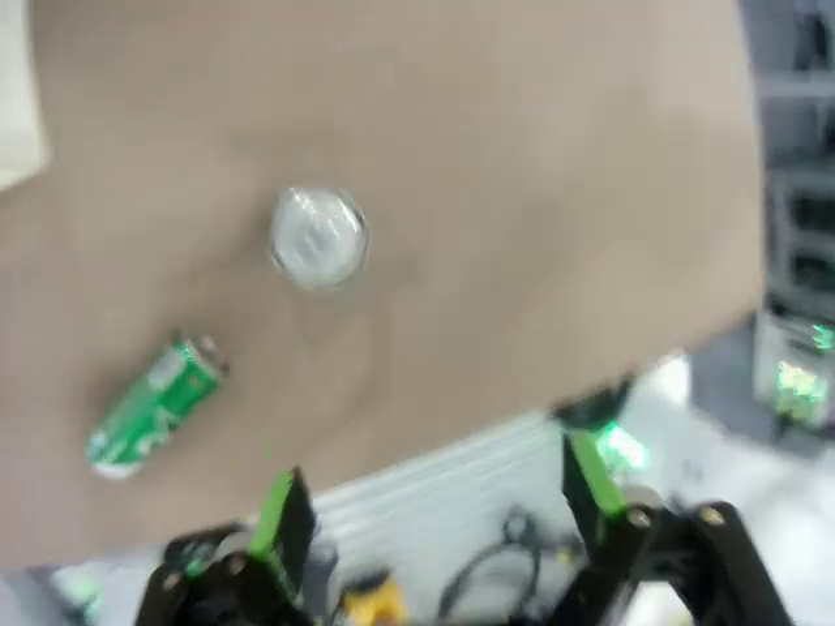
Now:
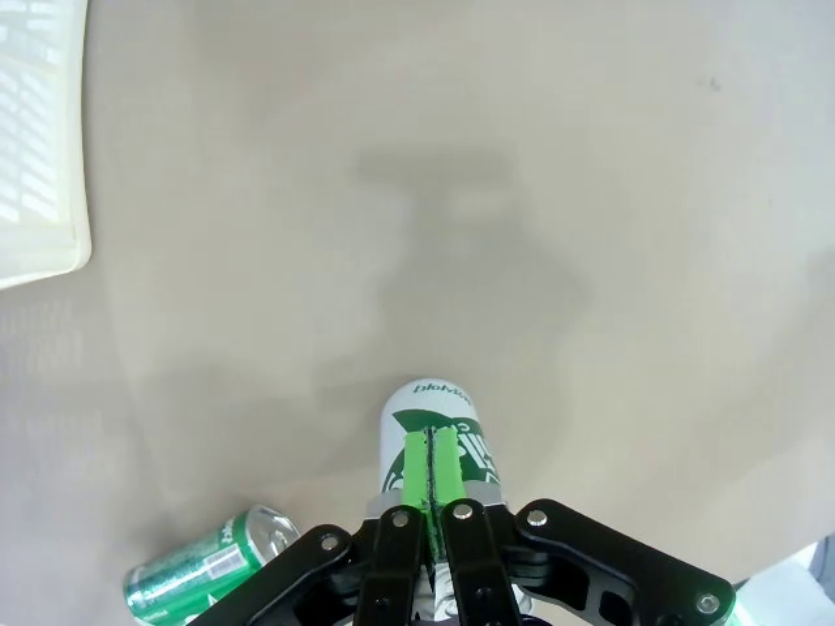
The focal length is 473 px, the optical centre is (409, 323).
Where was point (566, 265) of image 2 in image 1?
[379, 128]
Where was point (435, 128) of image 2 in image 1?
[282, 46]
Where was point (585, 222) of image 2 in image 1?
[390, 99]
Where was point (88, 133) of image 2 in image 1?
[43, 71]
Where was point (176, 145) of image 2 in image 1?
[110, 72]
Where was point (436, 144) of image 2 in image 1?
[284, 56]
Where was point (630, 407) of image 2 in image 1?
[443, 228]
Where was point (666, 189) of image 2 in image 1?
[452, 74]
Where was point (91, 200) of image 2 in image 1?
[48, 116]
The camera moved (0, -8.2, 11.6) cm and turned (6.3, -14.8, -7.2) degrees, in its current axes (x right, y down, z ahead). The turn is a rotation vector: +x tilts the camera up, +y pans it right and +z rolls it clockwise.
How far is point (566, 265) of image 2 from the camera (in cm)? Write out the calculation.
Match in image 1: (379, 128)
Lens distortion: too large to triangulate
Depth ~ 25.7 cm
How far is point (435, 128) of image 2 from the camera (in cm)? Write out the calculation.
Match in image 1: (282, 46)
Lens distortion: too large to triangulate
Depth ~ 23.4 cm
